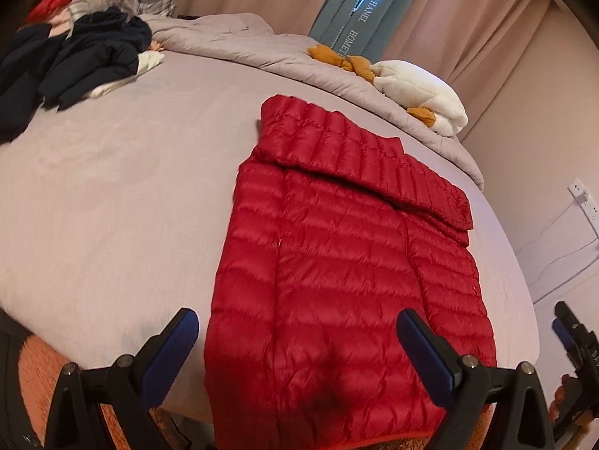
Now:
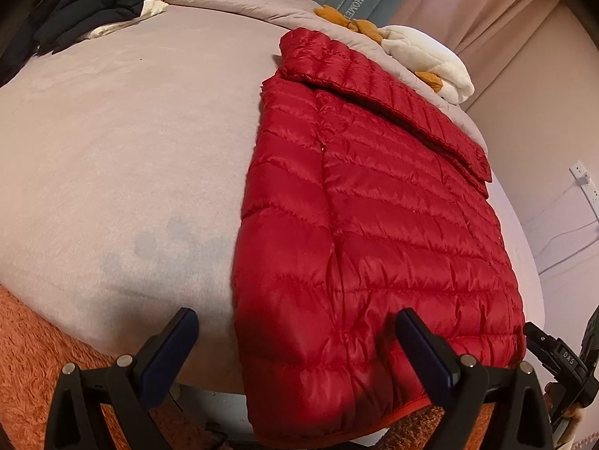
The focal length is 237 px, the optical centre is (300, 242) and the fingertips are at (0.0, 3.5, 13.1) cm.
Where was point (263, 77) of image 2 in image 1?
[241, 158]
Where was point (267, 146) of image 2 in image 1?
[230, 253]
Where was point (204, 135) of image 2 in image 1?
[183, 238]
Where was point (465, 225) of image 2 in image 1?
[419, 293]
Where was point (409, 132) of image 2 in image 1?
[379, 198]
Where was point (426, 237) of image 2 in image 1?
[361, 319]
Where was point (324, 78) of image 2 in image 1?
[292, 159]
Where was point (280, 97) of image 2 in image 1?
[247, 192]
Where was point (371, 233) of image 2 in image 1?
[306, 322]
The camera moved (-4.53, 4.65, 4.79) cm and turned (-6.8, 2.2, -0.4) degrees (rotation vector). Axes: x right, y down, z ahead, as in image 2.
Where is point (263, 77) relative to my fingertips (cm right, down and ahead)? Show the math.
In image 1: (241, 158)
Lens distortion: too large to triangulate
Estimated depth ≈ 23.1 cm
Right of the camera ≈ -4.4 cm
Down from the camera ≈ -19.7 cm
Offset = (right, down, depth) − fingertips = (-4.4, -19.7, 23.1) − (0.0, 3.5, 13.1) = (-4.4, -23.2, 10.0) cm
Between the fingers? no
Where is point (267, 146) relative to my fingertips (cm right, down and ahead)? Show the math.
In image 1: (230, 253)
Lens distortion: too large to triangulate
Estimated depth ≈ 14.2 cm
Right of the camera ≈ -2.1 cm
Down from the camera ≈ -6.1 cm
Offset = (right, down, depth) − fingertips = (-2.1, -6.1, 14.2) − (0.0, 3.5, 13.1) = (-2.1, -9.6, 1.1) cm
Between the fingers? no
